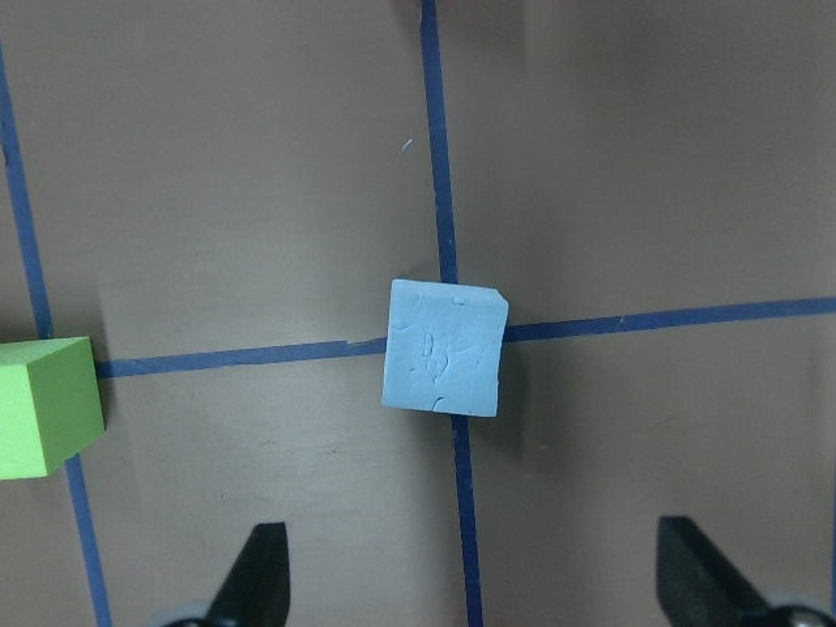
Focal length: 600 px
Teleop question: on the wrist feed, do I drive up or down to aim at the pale blue block? Up
how far ahead along the gripper direction is the pale blue block 6.1 in
